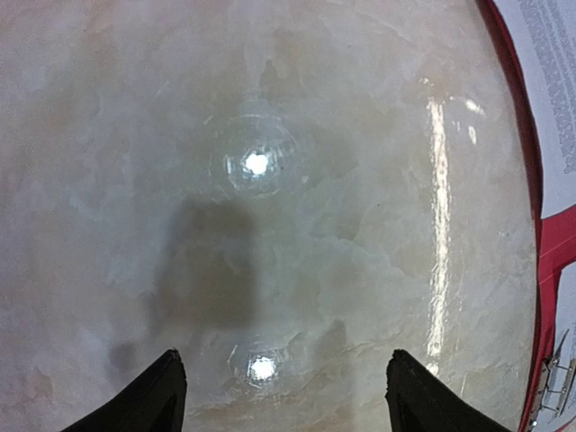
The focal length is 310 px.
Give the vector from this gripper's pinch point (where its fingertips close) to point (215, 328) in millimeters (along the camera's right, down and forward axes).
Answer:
(-32, 1, 38)

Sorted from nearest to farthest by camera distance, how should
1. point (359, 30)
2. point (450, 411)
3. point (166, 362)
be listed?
point (450, 411), point (166, 362), point (359, 30)

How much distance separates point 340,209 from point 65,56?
0.161m

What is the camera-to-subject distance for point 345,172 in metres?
0.139

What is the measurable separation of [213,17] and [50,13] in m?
0.100

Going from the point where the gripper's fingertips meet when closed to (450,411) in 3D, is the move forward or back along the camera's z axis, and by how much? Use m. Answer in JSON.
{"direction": "back", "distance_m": 0.037}

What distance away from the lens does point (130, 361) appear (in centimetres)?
12.4

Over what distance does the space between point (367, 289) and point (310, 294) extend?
1.12 inches

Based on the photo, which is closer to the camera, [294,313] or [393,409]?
[393,409]

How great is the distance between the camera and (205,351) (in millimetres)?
130

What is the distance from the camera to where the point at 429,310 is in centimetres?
14.8

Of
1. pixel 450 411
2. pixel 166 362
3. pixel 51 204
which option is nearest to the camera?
pixel 450 411

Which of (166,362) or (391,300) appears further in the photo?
(391,300)

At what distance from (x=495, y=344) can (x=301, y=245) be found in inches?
6.06

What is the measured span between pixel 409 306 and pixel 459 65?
14.3 cm

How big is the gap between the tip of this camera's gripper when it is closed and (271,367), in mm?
49

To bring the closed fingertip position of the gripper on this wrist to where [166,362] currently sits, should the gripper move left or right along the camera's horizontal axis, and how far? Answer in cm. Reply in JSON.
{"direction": "left", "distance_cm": 3.7}

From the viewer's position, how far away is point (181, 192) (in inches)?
5.02

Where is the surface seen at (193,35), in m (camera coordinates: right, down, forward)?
(-0.044, -0.084, 0.126)

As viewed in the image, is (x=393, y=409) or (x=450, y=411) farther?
(x=393, y=409)

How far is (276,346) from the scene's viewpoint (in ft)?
0.444

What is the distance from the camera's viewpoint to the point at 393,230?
0.143 m

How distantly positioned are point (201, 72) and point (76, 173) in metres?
0.075

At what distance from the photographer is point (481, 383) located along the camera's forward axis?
0.520 feet

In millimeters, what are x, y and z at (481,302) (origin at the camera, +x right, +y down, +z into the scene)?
(118, 56, 154)

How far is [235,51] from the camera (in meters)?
0.129

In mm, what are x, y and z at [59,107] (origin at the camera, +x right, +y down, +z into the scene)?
(-111, -51, 116)
